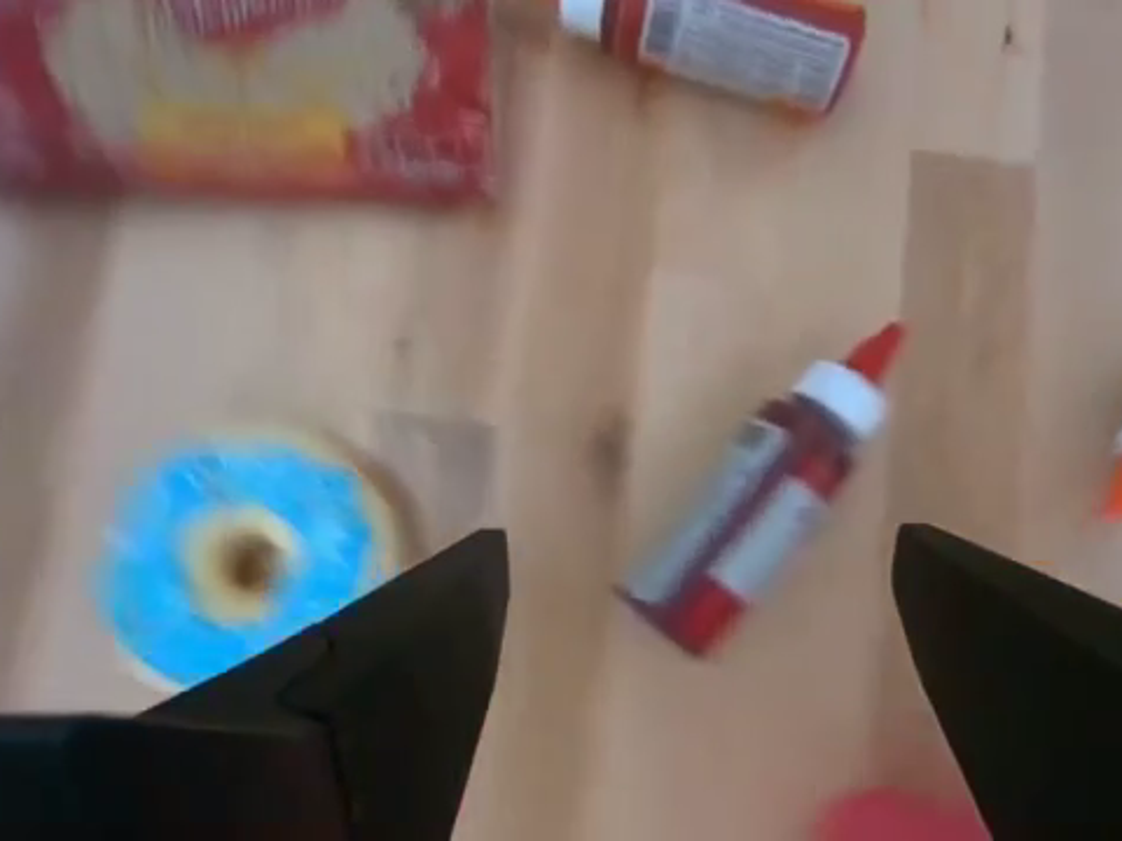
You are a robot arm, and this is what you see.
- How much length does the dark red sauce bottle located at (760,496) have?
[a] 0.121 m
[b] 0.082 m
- a
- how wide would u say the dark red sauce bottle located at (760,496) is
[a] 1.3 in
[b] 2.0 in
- a
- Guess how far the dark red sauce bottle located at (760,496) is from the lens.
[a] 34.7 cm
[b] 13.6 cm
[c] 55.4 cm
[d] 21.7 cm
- d
